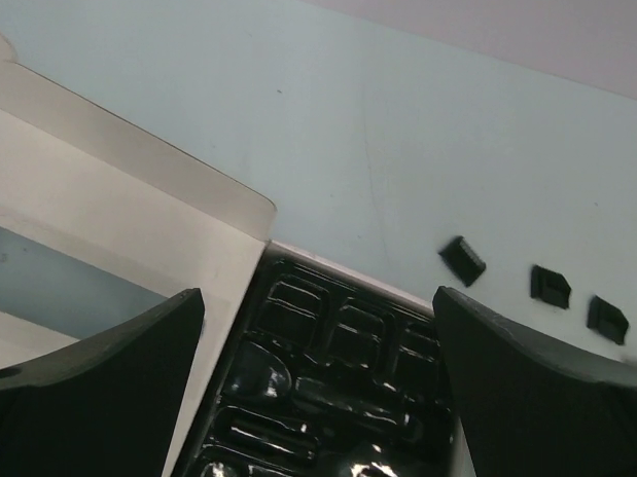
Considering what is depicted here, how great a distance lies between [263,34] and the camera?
1.564ft

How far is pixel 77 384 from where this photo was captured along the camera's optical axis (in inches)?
2.90

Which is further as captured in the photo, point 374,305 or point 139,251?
point 374,305

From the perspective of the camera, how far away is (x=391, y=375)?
0.333m

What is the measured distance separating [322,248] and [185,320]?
28.2 cm

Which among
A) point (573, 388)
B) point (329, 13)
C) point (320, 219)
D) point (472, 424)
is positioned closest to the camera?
point (573, 388)

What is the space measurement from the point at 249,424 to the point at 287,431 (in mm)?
29

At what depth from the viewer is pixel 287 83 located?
465mm

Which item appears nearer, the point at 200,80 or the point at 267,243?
the point at 267,243

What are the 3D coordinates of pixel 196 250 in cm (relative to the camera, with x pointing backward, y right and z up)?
(-29.7, -9.0, -0.9)

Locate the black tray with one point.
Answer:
(339, 373)

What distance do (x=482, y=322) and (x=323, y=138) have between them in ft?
1.241

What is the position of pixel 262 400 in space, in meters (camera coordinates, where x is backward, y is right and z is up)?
(-0.296, -0.041, -0.120)

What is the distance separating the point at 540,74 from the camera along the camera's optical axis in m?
0.626

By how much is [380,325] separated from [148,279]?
18.9 cm

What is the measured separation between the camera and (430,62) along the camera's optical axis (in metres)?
0.554

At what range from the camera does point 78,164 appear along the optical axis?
0.920 ft

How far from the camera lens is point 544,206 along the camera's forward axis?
1.741 ft
